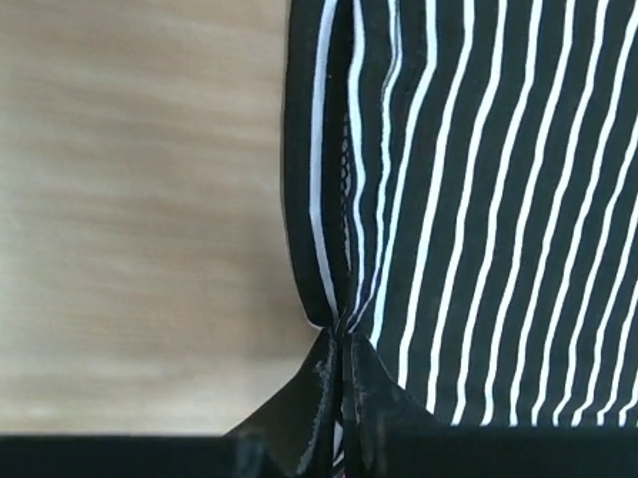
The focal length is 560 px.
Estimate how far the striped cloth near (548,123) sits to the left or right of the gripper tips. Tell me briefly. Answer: Best guess: 57 mm to the right.
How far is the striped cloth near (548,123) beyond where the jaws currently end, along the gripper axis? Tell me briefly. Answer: About 48 mm, forward only.
